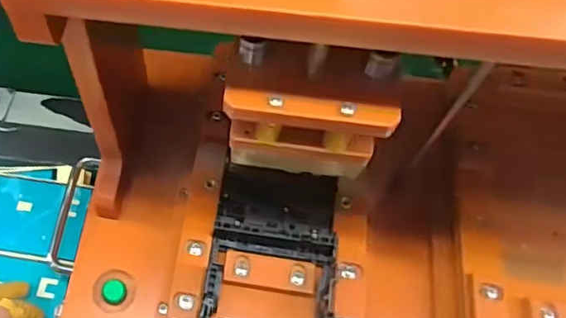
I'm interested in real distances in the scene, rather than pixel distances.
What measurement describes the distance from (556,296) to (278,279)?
0.533 feet

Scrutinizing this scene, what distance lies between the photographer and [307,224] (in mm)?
373

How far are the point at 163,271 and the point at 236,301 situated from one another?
0.064 m

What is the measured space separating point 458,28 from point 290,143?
86 millimetres

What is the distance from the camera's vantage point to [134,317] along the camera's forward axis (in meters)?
0.371

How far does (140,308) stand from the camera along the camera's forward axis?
373 millimetres

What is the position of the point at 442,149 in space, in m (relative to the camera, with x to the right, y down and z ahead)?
(0.109, -0.007, 0.431)

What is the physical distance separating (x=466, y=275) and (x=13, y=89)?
0.471 metres

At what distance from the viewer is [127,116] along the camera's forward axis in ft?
1.356

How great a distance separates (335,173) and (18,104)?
1.362ft

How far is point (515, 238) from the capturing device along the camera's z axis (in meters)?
0.398

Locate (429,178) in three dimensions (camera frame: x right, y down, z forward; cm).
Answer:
(10.2, 1.5, 43.8)

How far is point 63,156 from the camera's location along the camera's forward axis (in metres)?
0.546

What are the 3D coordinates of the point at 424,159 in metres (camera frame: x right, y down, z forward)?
(0.099, 0.000, 0.438)

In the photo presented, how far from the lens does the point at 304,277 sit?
35.5 centimetres

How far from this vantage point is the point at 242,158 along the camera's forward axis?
29.0 centimetres

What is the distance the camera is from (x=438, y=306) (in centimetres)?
39.2

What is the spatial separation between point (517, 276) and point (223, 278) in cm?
18.0
